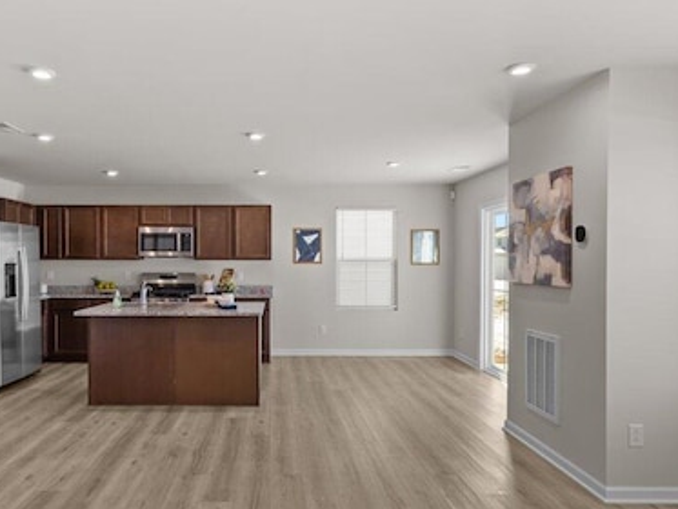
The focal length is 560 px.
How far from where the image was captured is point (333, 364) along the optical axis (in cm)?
763

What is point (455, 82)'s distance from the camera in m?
3.64

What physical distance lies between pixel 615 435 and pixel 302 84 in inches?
111

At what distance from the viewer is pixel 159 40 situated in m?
2.75

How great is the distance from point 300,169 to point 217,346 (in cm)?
251

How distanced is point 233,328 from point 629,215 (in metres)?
3.45

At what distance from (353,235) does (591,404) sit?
16.5 ft

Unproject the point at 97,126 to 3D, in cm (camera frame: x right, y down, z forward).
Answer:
(-201, -106, 441)

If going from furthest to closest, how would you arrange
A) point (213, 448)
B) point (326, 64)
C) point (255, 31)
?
point (213, 448), point (326, 64), point (255, 31)

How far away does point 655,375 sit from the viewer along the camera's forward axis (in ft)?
11.5

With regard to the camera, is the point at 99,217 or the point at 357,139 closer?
the point at 357,139

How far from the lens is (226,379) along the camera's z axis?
5.34 meters

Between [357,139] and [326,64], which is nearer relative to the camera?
[326,64]

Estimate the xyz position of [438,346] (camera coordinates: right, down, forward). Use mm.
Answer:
(1414, 1347, 8390)

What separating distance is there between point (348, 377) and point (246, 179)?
2.92 metres

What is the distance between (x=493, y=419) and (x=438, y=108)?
2.79m

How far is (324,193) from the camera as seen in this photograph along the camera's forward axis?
821cm

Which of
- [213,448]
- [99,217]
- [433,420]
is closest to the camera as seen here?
[213,448]

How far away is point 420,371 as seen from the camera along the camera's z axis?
23.7 feet

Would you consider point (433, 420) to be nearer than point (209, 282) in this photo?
Yes

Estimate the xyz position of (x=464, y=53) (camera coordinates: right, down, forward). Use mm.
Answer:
(657, -1083, 3142)

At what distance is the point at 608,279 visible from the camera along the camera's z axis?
348cm

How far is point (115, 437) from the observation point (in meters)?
4.23
